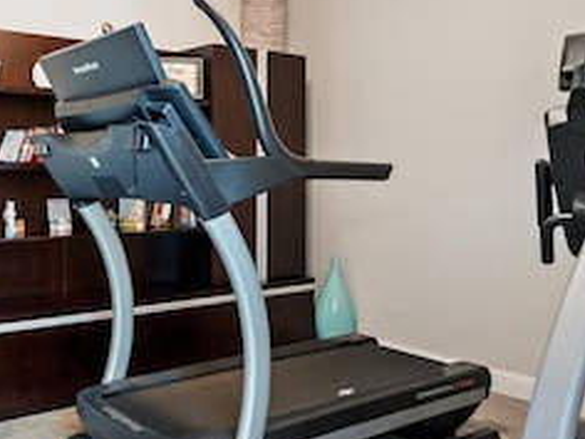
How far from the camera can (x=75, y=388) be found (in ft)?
11.0

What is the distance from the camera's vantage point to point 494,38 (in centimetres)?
389

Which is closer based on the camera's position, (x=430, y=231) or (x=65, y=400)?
(x=65, y=400)

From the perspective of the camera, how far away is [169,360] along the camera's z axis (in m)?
3.74

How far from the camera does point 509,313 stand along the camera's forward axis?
3.88 metres

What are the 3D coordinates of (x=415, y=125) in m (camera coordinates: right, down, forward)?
(0.69, -0.57, 4.25)

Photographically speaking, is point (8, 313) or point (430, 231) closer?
point (8, 313)

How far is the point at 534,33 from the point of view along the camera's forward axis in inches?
147

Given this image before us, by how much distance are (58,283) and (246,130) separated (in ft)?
4.76

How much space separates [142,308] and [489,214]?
1.91m

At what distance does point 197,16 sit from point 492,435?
115 inches

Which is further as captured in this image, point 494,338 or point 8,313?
point 494,338

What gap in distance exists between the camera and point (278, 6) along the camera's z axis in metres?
4.63

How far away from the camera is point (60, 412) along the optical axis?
3267mm

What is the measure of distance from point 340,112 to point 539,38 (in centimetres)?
134

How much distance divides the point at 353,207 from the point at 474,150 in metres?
0.91

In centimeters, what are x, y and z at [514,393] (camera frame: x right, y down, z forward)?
(110, 87, 387)

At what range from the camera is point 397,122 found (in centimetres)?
434

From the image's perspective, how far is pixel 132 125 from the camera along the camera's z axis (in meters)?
2.07

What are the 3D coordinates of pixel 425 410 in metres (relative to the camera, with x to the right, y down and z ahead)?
(0.50, 0.75, 2.97)

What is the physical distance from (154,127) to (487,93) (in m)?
2.44
